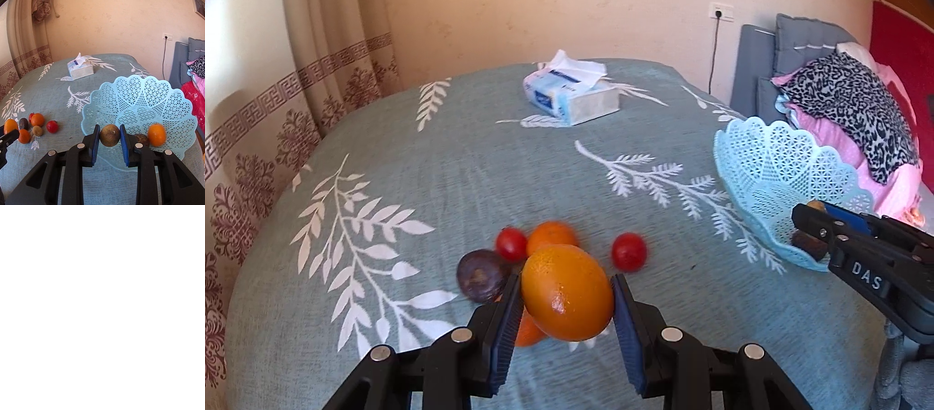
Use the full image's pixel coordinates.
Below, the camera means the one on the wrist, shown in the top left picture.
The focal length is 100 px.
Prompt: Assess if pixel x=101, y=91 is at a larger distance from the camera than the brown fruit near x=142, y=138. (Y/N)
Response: Y

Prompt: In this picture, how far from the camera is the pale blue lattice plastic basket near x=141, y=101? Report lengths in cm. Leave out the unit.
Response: 22.8

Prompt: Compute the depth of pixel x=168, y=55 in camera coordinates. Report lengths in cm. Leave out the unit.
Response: 104.1

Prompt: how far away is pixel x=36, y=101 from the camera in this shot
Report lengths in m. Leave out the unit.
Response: 0.295

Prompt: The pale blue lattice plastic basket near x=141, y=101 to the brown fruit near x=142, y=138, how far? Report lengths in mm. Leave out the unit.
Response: 113

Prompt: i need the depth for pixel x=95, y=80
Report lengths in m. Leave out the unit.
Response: 0.344

